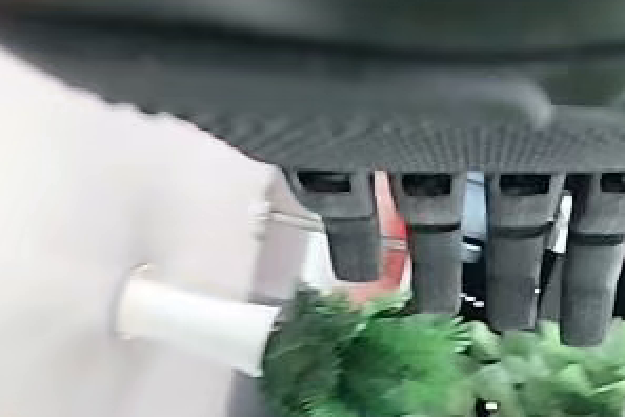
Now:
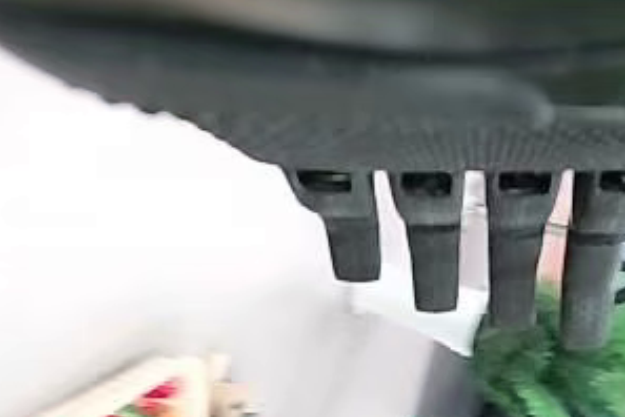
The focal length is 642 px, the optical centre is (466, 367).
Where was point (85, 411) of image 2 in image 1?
out of view
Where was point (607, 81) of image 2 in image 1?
on the gripper
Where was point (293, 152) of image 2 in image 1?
on the gripper
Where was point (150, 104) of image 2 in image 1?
on the gripper
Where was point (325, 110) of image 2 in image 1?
on the gripper
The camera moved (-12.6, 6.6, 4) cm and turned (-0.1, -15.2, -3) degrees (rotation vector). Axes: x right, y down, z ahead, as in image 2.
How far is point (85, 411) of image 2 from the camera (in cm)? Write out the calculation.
Match in image 1: out of view, so can't triangulate
Depth by eye ≈ 100.5 cm
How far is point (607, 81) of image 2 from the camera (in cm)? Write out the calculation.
Match in image 1: it moves with the camera, so can't triangulate
Depth by eye ≈ 5.7 cm
